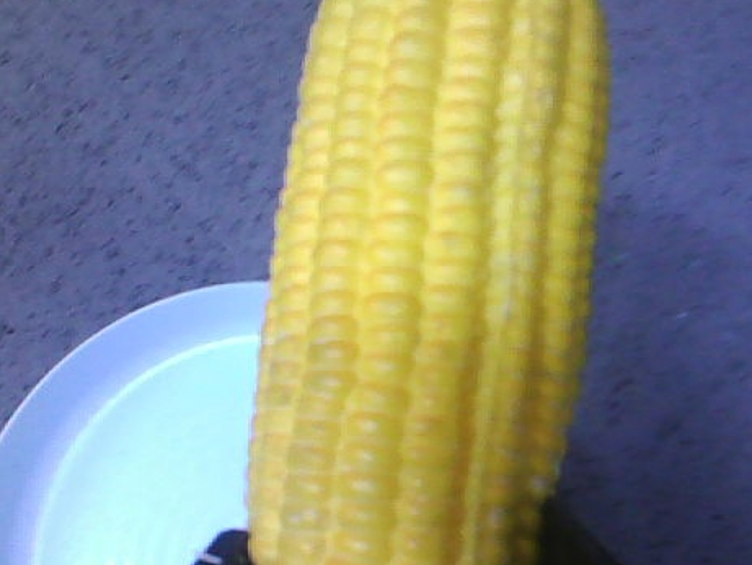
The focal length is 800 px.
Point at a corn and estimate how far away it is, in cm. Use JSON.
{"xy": [431, 351], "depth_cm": 9.3}
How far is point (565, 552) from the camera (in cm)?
9.7
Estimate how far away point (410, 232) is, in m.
0.096
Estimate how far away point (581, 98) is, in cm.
10.3
